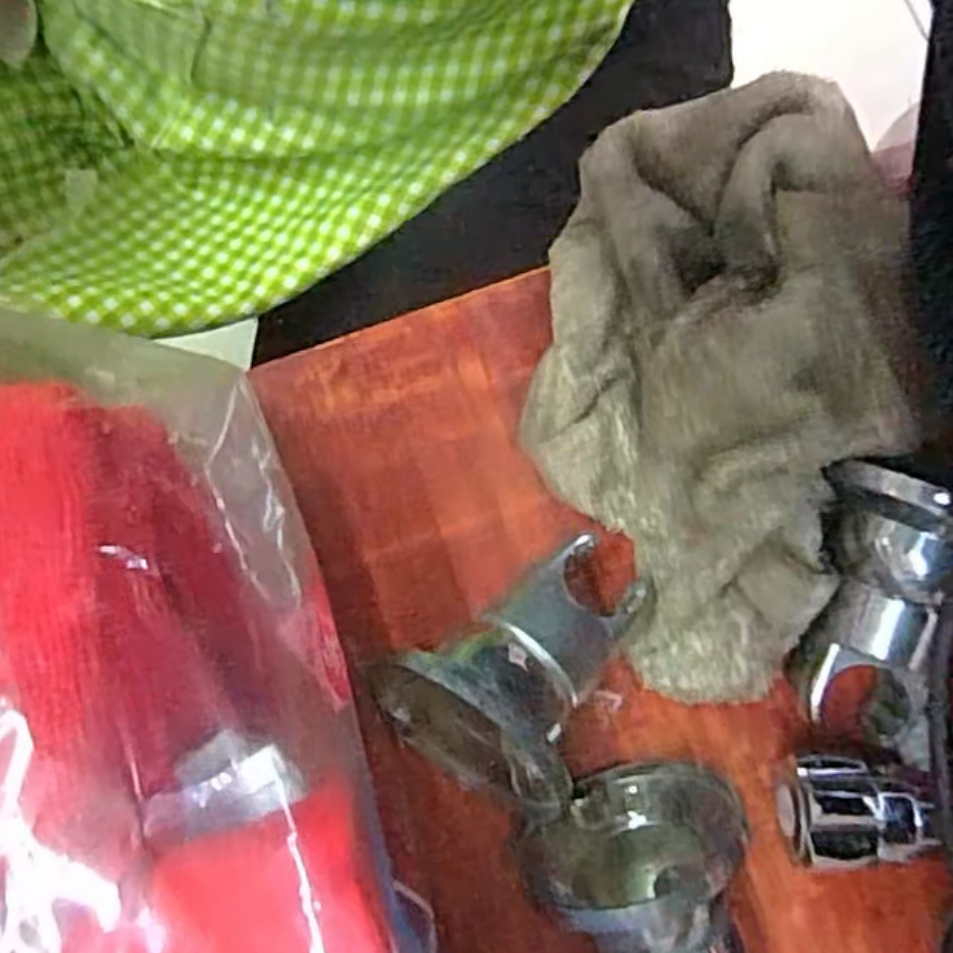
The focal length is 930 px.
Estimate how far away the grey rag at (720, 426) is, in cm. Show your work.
Edge pixels: (696, 101), (744, 704)
Real size ≈ 18.2 cm
Apparent size = √((744 - 696)² + (704 - 101)²) = 605 px
Depth = focal length · real size / apparent size = 930 · 18.2 / 605 = 28.0 cm
